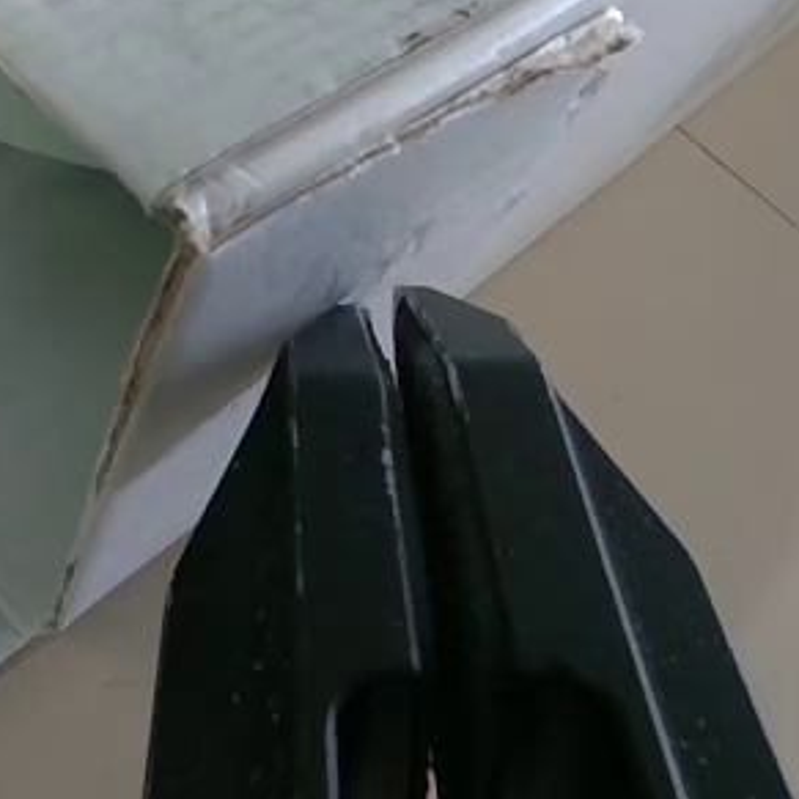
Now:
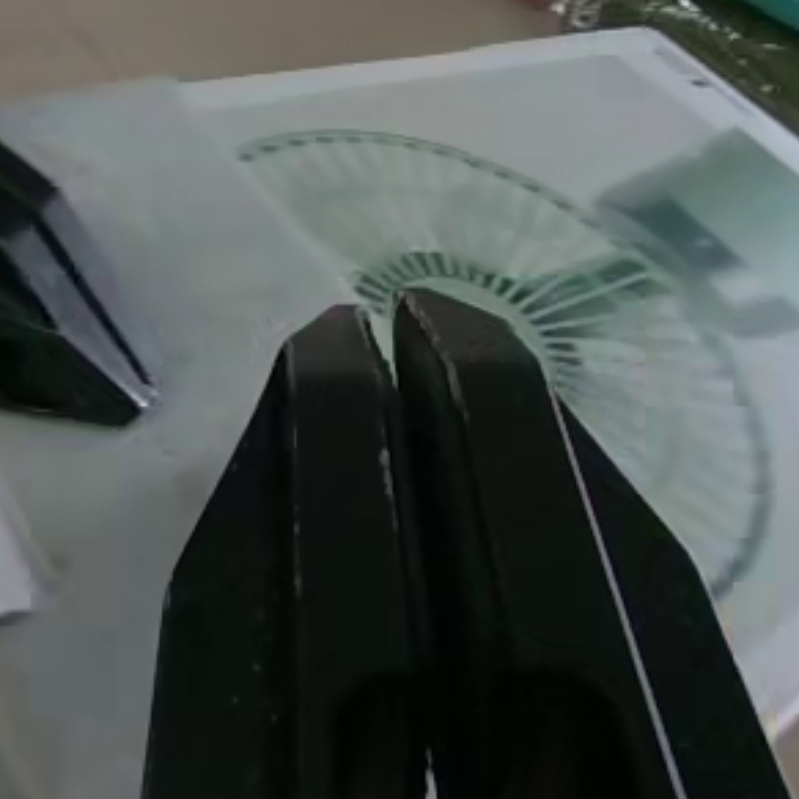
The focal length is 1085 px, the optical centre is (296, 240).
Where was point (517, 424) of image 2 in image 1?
on the gripper
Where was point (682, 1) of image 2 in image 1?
out of view
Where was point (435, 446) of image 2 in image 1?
on the gripper
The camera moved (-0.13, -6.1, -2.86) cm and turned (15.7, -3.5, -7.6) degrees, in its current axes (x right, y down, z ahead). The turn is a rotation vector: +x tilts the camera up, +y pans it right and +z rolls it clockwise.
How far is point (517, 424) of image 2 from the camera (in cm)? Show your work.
Match in image 1: it moves with the camera, so can't triangulate
Depth by eye ≈ 7.2 cm
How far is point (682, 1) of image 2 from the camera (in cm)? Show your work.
Match in image 1: out of view, so can't triangulate
Depth by eye ≈ 40.6 cm
